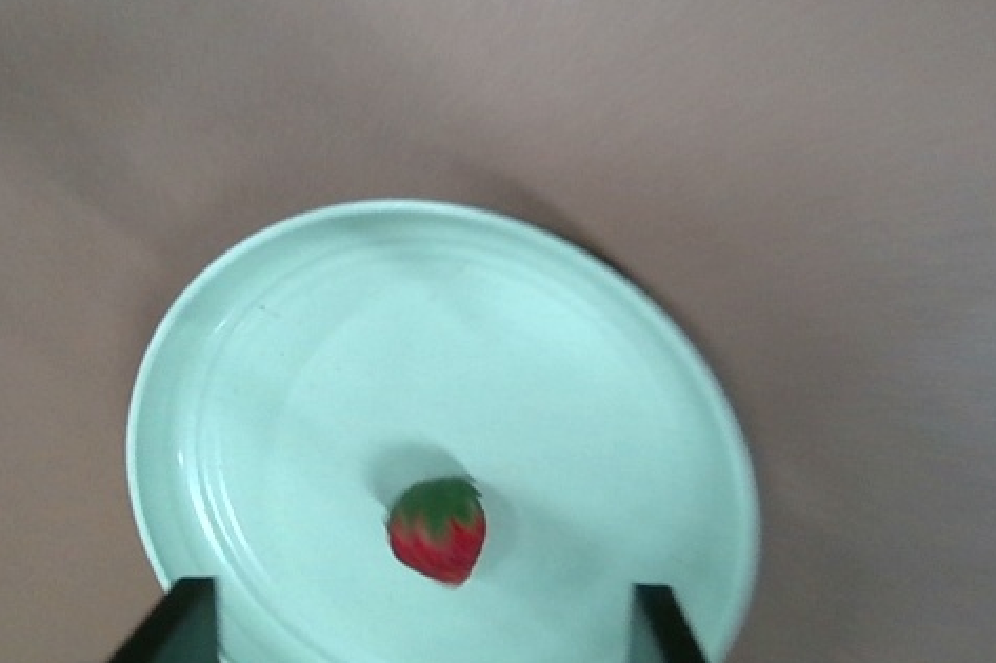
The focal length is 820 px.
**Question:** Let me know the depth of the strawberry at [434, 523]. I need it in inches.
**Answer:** 9.8 inches

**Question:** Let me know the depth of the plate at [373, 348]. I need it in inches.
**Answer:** 10.0 inches

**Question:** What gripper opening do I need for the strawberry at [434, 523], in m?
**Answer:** 0.030 metres

